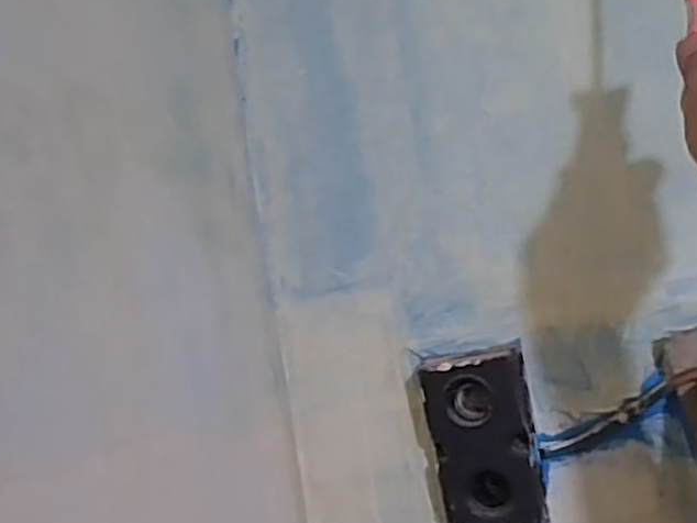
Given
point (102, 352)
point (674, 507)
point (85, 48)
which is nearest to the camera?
point (102, 352)

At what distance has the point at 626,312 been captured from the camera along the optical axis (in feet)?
1.855

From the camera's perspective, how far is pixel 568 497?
573mm

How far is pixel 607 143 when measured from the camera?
1.895ft

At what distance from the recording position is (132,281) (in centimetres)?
47.6

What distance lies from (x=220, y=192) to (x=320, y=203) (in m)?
0.093

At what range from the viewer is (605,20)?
0.584 meters

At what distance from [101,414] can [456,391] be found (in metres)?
0.282

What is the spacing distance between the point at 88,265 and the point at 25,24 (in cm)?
14.5

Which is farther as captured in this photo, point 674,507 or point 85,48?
point 674,507

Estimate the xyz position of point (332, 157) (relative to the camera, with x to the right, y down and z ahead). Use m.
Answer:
(-0.015, -0.091, 0.655)

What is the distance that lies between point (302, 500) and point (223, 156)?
309 mm

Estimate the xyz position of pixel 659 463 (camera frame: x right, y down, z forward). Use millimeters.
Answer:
(232, 152, 558)

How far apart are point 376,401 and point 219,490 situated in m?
0.170

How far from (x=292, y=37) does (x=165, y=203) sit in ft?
0.733

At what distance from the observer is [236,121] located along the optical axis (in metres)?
0.668

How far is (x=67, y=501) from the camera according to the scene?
1.257 ft

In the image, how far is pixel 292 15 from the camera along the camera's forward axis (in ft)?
2.200

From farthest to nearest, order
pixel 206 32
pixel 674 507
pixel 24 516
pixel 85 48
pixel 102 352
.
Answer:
1. pixel 206 32
2. pixel 674 507
3. pixel 85 48
4. pixel 102 352
5. pixel 24 516

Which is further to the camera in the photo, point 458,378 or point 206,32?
point 206,32

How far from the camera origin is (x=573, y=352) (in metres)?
0.578

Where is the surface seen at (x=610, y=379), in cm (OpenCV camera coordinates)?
(19.9, 9.1, 56.7)

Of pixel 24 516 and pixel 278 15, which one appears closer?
pixel 24 516
